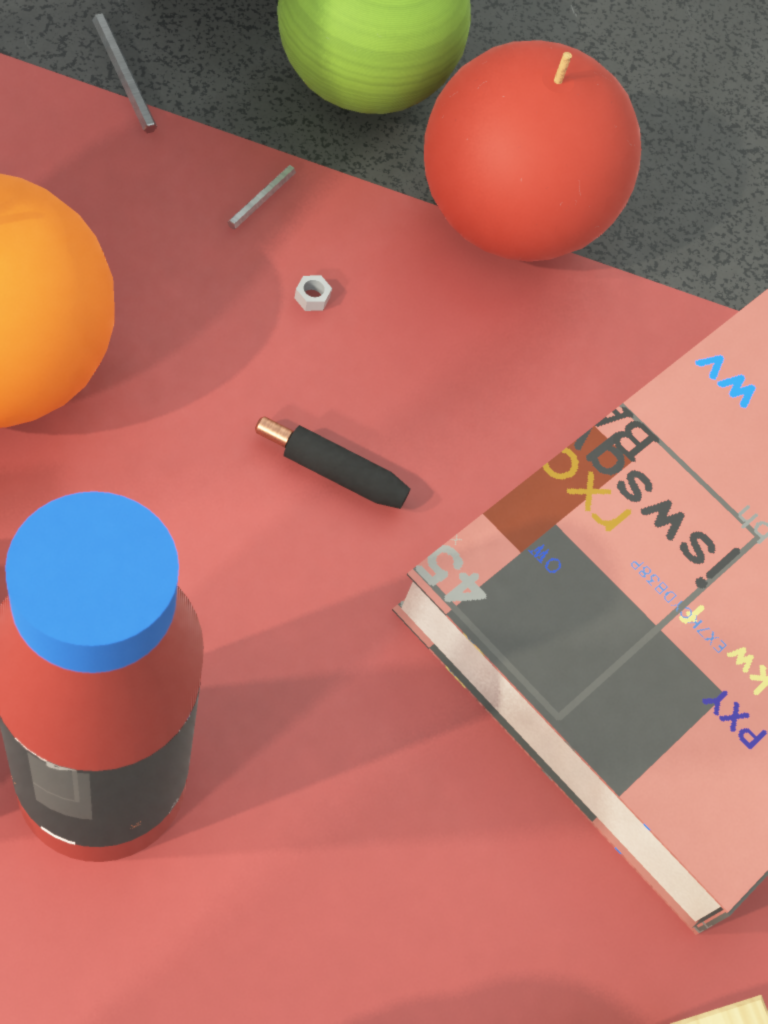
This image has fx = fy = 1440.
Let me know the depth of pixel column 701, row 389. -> 421 millimetres
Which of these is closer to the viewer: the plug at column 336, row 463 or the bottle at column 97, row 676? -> the bottle
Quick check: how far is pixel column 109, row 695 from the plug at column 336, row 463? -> 153 millimetres
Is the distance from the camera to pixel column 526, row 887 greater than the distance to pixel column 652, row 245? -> nope
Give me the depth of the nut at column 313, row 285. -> 443 millimetres
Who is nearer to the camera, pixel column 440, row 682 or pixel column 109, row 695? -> pixel column 109, row 695
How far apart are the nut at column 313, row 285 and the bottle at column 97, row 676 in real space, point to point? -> 209 millimetres
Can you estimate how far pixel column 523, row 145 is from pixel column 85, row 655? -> 227 millimetres
